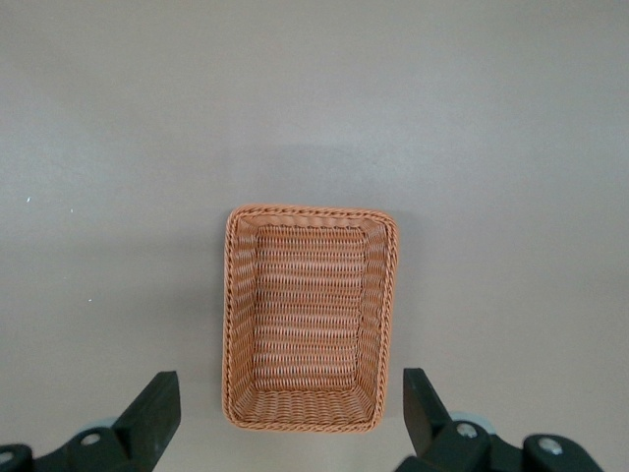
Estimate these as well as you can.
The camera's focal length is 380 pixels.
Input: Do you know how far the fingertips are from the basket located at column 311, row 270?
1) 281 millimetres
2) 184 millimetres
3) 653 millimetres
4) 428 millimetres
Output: 4)
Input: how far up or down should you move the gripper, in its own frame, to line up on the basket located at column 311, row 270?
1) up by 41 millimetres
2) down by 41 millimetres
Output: 2)
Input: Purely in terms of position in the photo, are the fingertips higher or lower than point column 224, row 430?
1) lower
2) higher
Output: 2)
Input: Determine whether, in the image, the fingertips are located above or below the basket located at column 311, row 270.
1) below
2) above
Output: 1)
